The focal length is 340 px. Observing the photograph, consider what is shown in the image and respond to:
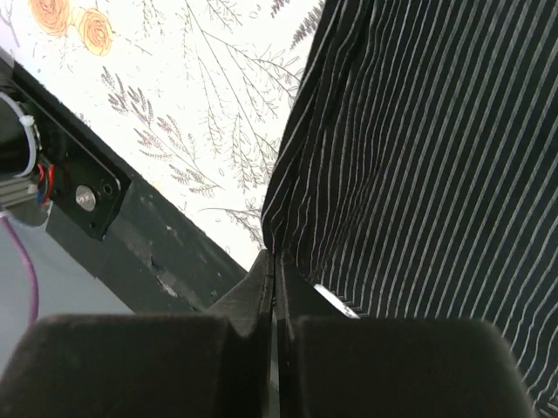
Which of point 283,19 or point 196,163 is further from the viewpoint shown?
point 196,163

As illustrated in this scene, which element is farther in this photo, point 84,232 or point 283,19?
point 84,232

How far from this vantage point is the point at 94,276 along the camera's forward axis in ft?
0.993

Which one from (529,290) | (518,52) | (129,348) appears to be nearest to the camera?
(129,348)

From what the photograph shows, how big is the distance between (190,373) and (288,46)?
0.173 meters

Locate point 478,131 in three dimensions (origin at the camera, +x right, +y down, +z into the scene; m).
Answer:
(0.089, -0.037, 0.152)

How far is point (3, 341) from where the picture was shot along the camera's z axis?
426mm

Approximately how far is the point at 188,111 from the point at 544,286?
0.690 ft

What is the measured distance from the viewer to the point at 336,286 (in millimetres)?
204

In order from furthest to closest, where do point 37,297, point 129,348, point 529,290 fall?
point 37,297
point 529,290
point 129,348

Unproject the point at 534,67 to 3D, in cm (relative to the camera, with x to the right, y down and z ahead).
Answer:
(10.3, -5.9, 13.7)

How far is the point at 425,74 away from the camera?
153 mm

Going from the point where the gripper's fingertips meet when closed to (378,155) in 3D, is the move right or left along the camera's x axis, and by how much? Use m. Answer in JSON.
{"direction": "right", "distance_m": 0.051}

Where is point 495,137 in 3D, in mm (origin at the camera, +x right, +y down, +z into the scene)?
(96, -34, 150)

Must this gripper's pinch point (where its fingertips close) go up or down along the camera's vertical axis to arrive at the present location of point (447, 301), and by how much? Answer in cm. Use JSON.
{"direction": "down", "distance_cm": 2.8}

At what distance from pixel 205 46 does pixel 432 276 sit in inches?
6.89

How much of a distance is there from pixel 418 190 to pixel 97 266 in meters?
0.268

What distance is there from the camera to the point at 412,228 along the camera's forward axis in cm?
17.5

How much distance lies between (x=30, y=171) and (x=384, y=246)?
0.878 ft

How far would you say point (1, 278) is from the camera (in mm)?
371

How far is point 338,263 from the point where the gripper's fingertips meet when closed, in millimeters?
62

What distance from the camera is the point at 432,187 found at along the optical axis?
0.545ft

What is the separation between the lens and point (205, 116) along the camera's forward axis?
204 millimetres

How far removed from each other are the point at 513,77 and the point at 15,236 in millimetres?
407

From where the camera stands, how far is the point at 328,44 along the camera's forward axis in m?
0.157

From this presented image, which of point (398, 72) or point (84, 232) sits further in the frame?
point (84, 232)

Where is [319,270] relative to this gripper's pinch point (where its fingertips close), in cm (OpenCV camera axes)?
(2.5, 1.5, 5.1)
